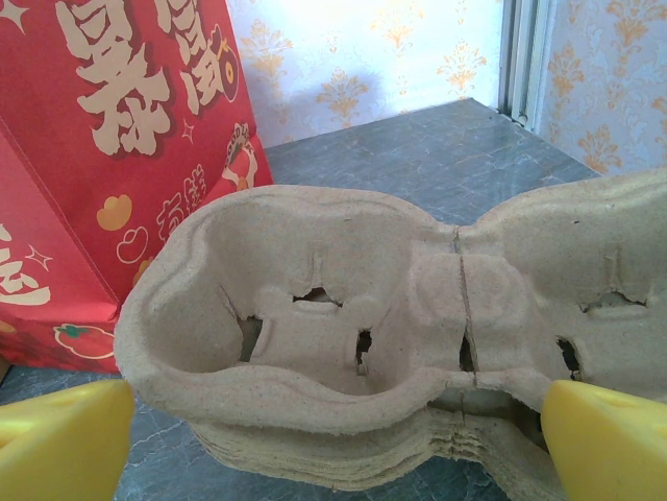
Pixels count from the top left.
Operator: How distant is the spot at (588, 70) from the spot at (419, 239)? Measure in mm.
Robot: 353 millimetres
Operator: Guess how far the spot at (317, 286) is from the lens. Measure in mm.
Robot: 178 millimetres
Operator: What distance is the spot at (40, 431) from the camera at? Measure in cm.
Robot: 6.7 centimetres
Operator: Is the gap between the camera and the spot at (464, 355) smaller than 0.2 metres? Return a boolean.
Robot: True
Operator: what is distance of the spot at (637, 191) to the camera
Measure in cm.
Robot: 14.5 centimetres
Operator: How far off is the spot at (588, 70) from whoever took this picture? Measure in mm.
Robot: 388 millimetres
